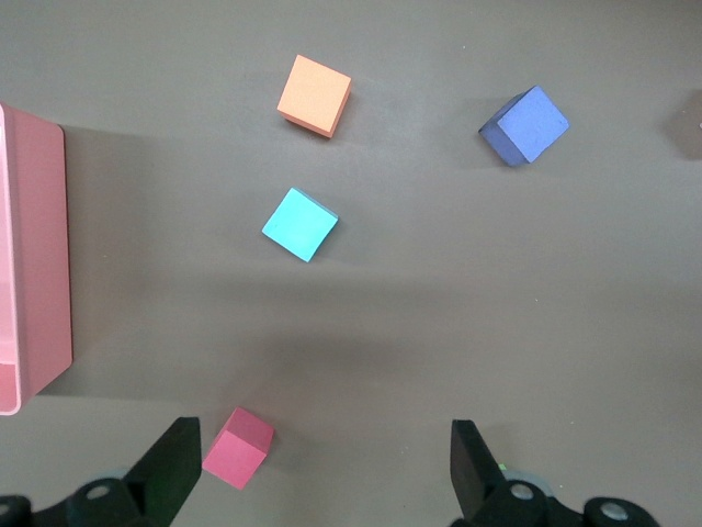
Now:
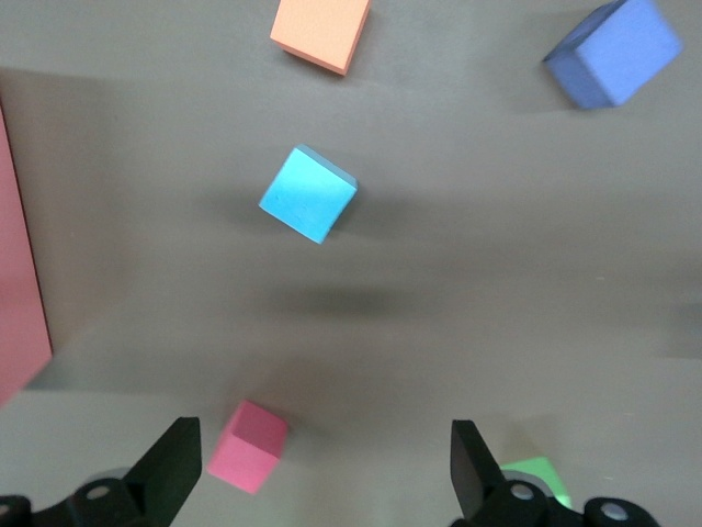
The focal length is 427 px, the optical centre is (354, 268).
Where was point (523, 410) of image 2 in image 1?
[481, 418]
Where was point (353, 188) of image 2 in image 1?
[335, 219]
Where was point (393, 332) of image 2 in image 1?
[368, 344]
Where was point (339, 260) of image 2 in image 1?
[324, 282]
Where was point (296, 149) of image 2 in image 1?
[292, 189]
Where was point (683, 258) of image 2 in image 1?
[601, 284]
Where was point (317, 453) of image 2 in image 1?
[300, 460]
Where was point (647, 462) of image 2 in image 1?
[593, 469]
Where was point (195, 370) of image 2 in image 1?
[197, 378]
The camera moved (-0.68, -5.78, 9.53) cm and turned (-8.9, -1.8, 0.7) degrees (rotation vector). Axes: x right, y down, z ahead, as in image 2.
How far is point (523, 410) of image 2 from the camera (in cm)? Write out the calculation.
Match in image 1: (481, 418)
Lens distortion: small
Without the rotation = (481, 418) rotated by (8.9, 1.8, -0.7) degrees = (492, 346)
Parallax in y = 346 - 410 = -64 px
Pixels from centre = 346 - 268 = 78 px
Depth = (focal length · move down - pixels from centre · move ahead) / parallax = (427 · (-5.78) - 78 · 9.53) / (-64) = (-2468.06 - 743.34) / (-64) = -3211.4 / (-64) = 50.2 cm
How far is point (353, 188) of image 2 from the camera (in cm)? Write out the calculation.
Match in image 1: (335, 219)
Lens distortion: small
Without the rotation = (335, 219) rotated by (8.9, 1.8, -0.7) degrees = (347, 150)
Parallax in y = 150 - 188 = -38 px
Pixels from centre = 150 - 268 = -118 px
Depth = (focal length · move down - pixels from centre · move ahead) / parallax = (427 · (-5.78) - (-118) · 9.53) / (-38) = (-2468.06 - (-1124.54)) / (-38) = -1343.52 / (-38) = 35.4 cm
